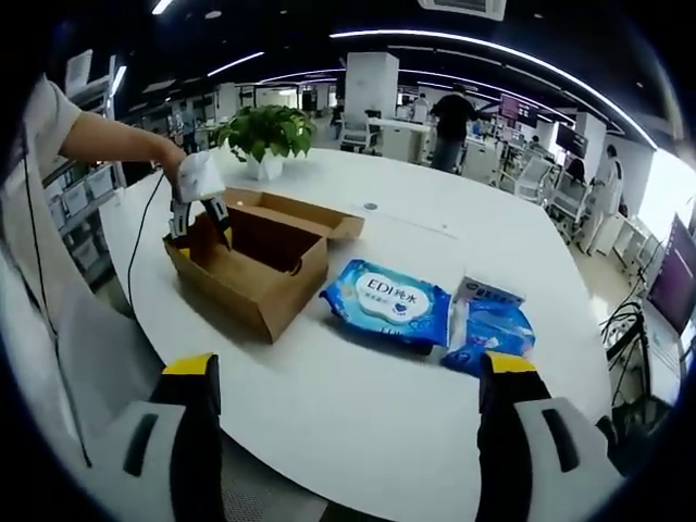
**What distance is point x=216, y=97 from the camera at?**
4.283 m.

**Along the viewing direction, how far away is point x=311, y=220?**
0.527 m.

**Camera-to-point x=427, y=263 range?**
0.443 m.

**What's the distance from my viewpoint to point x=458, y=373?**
0.259 m.

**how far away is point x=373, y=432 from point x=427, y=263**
0.331 m.

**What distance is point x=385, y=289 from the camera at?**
0.330 m.

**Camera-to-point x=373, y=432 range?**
0.203 m.

